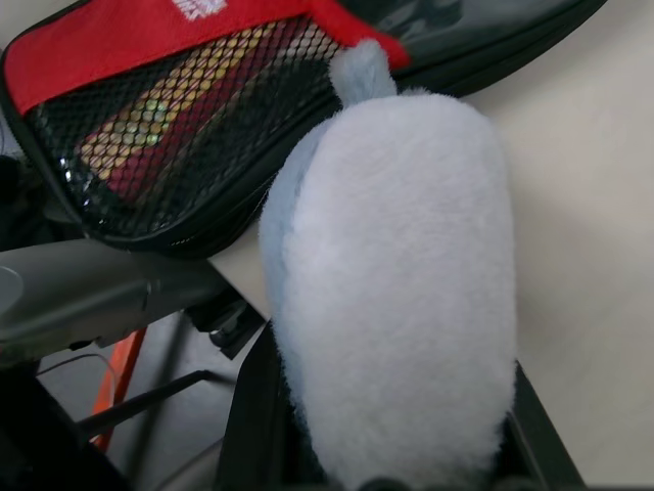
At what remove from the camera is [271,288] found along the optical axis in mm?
64

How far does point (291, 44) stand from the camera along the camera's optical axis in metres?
0.150

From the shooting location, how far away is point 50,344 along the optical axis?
33.4cm

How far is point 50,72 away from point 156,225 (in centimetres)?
8.3

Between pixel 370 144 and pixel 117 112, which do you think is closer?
pixel 370 144

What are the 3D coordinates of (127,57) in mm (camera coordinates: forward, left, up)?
(158, 77, 74)

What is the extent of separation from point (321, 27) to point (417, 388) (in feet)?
0.454

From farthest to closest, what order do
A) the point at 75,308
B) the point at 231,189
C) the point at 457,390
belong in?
1. the point at 75,308
2. the point at 231,189
3. the point at 457,390

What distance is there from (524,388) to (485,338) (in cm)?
1.6

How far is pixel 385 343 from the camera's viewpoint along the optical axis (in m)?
0.055

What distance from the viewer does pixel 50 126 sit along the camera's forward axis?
0.159 metres

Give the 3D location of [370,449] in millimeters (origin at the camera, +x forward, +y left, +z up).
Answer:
(56, -7, -28)

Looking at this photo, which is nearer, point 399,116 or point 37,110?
point 399,116

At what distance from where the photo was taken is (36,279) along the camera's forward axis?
32.1cm

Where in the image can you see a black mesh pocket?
(184,122)

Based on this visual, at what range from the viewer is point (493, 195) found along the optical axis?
62 mm

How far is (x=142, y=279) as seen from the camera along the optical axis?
0.400 metres

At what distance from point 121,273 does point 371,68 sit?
0.364 meters
